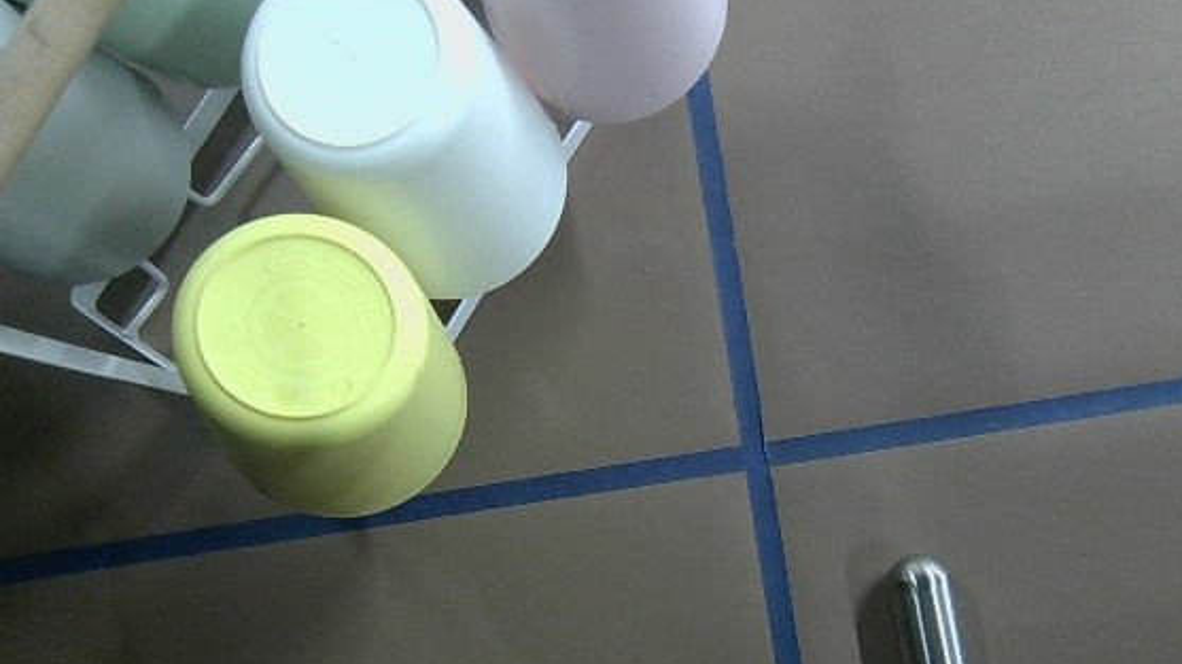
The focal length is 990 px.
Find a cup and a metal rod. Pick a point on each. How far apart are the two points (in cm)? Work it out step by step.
Cup: pixel (313, 351), depth ≈ 22.8 cm
Metal rod: pixel (926, 586), depth ≈ 36.2 cm
Offset in the image plane ≈ 18.8 cm
Depth offset = 36.2 - 22.8 = 13.4 cm
Distance = √(offset in the image plane² + depth offset²) = √(18.8² + 13.4²) = 23.1 cm
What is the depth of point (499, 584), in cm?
38.0
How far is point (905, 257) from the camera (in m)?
0.385
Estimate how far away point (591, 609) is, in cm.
38.0
